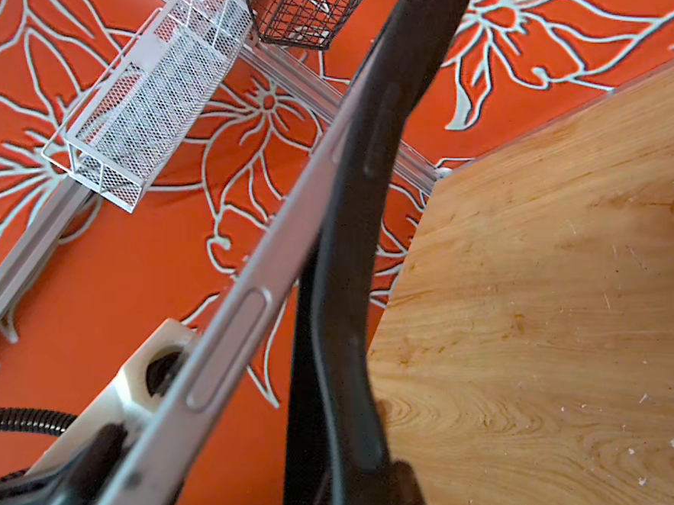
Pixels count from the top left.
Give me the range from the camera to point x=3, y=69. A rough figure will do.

around 26 in

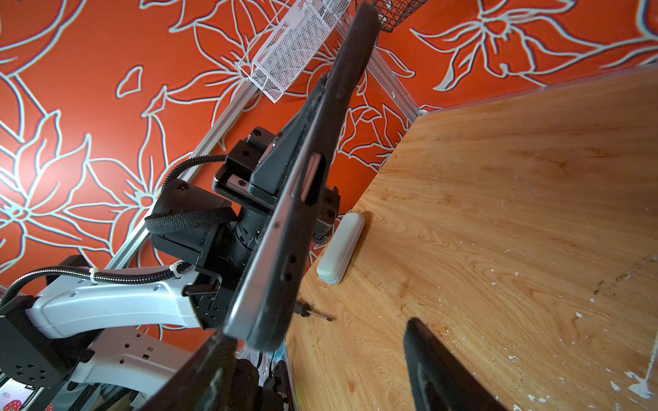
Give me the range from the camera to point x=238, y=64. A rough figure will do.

around 24 in

